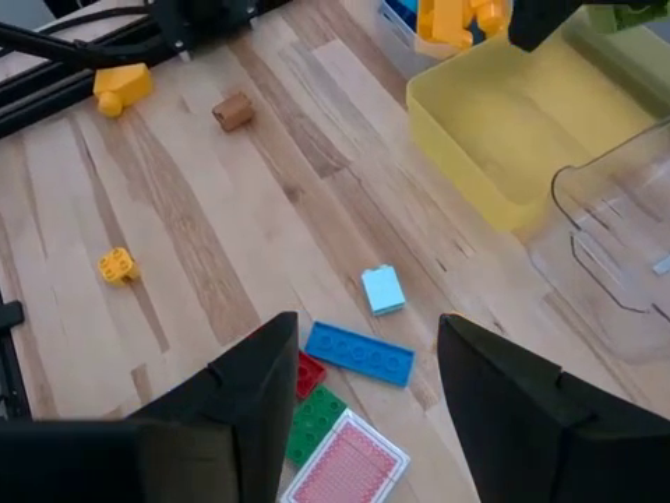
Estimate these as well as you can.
Input: Depth reading at the light blue brick at (383, 288) (cm)?
Output: 43.3
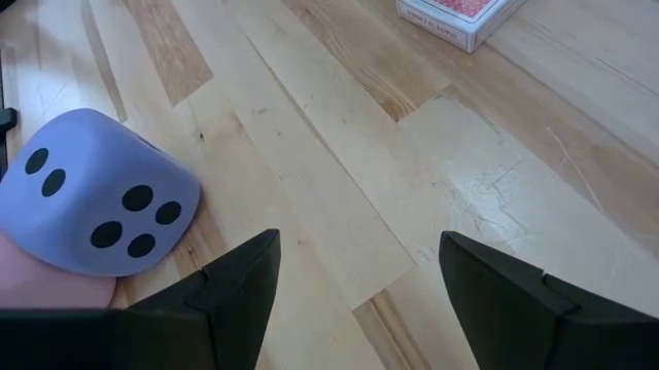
Input: Depth reading at the purple die at (98, 207) (cm)?
Output: 17.8
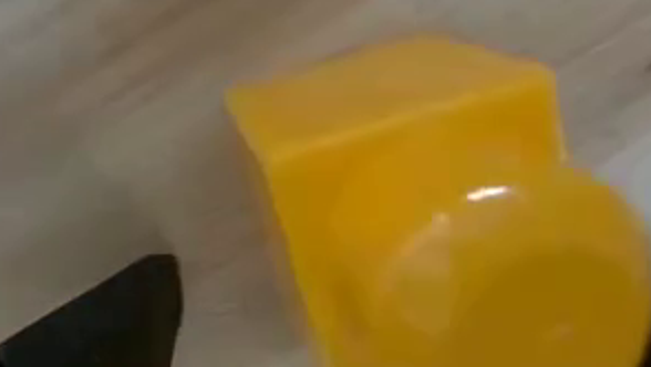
Input: Depth reading at the yellow brick at (452, 281) (cm)?
Output: 6.2
